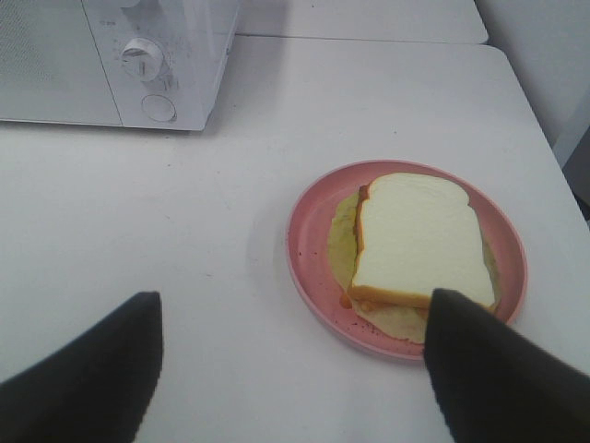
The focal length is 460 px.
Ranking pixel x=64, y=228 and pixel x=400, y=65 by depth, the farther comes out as pixel x=400, y=65.
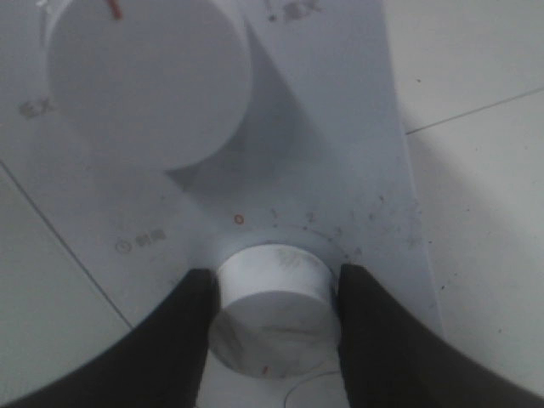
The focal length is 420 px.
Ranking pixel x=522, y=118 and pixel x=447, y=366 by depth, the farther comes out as pixel x=522, y=118.
